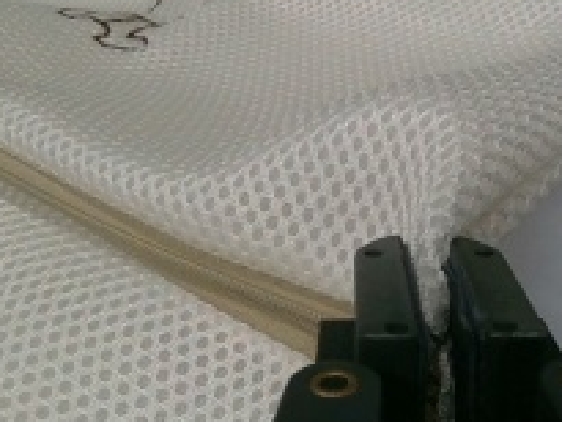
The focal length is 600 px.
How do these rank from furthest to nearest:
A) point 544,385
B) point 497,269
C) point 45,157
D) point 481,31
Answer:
1. point 481,31
2. point 45,157
3. point 497,269
4. point 544,385

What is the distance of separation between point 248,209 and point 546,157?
7.0 cm

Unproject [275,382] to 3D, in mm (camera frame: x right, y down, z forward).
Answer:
(-1, 34, 117)

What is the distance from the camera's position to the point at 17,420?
0.424 feet

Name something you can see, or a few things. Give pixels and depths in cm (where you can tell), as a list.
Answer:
- mesh bag (272, 94)
- zipper (69, 206): 17.9 cm

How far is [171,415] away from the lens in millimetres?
118

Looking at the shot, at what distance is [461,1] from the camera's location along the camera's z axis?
0.744 feet

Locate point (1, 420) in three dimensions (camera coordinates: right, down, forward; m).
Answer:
(-0.057, 0.044, 0.131)

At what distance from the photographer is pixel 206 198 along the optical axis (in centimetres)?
14.0

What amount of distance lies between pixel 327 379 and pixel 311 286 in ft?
0.188

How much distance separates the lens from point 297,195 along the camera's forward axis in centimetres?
13.1

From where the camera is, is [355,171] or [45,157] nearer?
[355,171]

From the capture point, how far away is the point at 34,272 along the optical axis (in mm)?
167

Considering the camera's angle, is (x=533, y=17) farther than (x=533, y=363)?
Yes

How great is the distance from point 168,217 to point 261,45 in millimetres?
123

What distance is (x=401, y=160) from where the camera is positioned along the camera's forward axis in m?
0.121

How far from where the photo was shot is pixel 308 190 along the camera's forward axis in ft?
0.428
